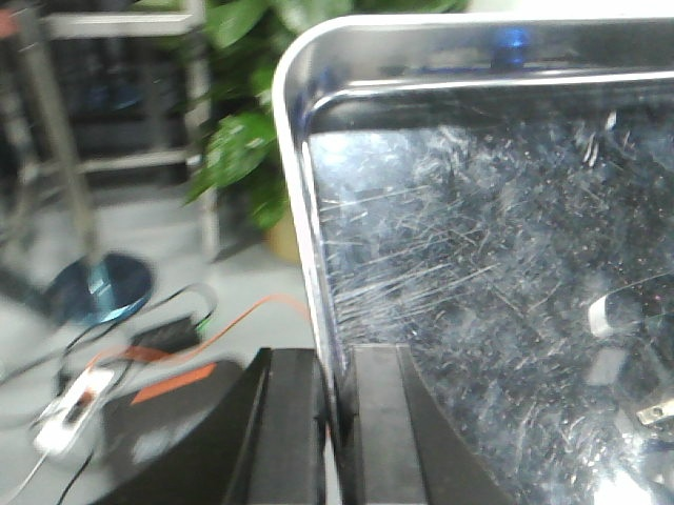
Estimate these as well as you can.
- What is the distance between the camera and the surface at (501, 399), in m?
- 0.157 m
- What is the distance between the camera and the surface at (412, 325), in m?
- 0.157 m
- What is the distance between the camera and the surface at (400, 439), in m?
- 0.083 m
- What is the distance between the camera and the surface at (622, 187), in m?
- 0.180 m
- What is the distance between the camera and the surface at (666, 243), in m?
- 0.177 m
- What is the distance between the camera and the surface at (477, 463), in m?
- 0.076 m
